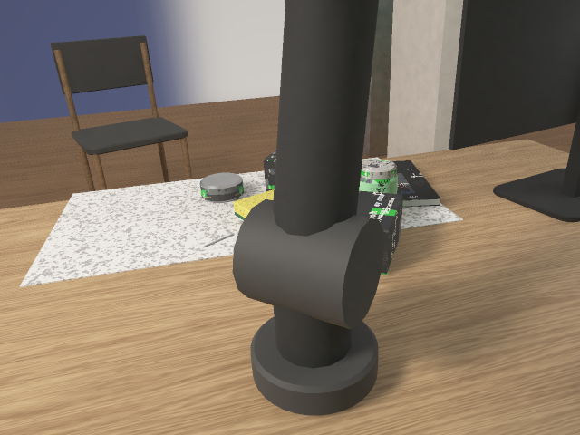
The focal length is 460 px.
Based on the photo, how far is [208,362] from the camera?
49.0 centimetres

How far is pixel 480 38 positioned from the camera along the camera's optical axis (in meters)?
0.62

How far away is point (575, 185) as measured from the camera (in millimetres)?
799

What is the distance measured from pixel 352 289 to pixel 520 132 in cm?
50.7

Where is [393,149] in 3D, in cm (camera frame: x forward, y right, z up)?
(238.7, 54.1, 35.2)

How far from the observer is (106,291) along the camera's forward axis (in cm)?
62.7

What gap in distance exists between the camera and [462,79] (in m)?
0.63

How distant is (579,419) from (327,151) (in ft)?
1.06

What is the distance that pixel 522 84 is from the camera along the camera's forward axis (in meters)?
0.69

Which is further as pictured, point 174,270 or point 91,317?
point 174,270

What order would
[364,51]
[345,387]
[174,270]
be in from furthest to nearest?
1. [174,270]
2. [345,387]
3. [364,51]

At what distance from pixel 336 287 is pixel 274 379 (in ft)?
0.40

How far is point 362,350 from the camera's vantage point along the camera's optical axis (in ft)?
1.46

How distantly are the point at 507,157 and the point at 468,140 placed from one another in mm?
446

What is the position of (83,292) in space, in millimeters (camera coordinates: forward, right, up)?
(628, -283, -102)

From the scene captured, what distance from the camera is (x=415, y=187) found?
2.869ft

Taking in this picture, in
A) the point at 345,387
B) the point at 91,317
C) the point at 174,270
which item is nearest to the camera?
the point at 345,387

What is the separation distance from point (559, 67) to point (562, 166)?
344 mm

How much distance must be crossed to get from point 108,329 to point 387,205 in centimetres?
40.9

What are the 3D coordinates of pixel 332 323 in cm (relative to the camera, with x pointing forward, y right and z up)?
(41.0, 3.8, -9.5)

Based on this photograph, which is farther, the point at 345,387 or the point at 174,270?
the point at 174,270

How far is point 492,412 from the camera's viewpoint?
0.41 metres

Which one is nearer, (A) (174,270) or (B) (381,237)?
(B) (381,237)
